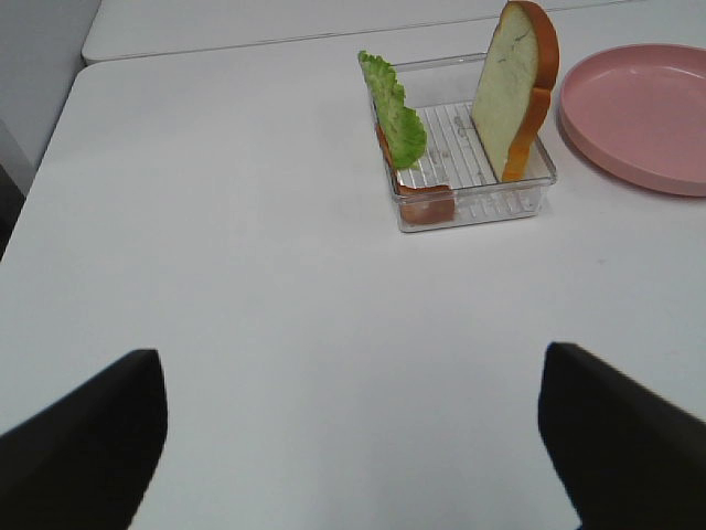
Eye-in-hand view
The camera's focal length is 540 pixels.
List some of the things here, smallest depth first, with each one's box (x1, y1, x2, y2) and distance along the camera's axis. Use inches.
1. bread slice: [472, 1, 559, 181]; 18.2 in
2. clear plastic tray: [385, 54, 557, 232]; 19.9 in
3. green lettuce leaf: [359, 51, 427, 169]; 20.6 in
4. pink plate: [559, 44, 706, 197]; 21.5 in

